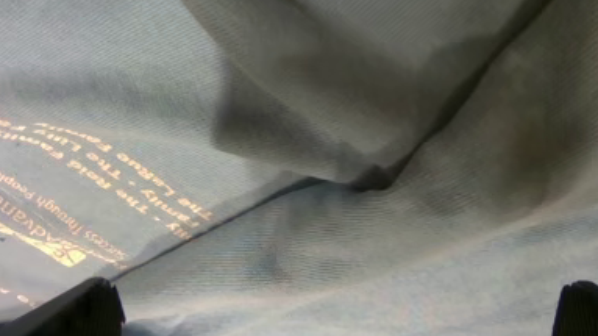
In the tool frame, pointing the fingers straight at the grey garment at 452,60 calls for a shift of 3 centimetres right and 4 centimetres up.
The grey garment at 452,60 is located 6 centimetres from the end effector's fingertips.
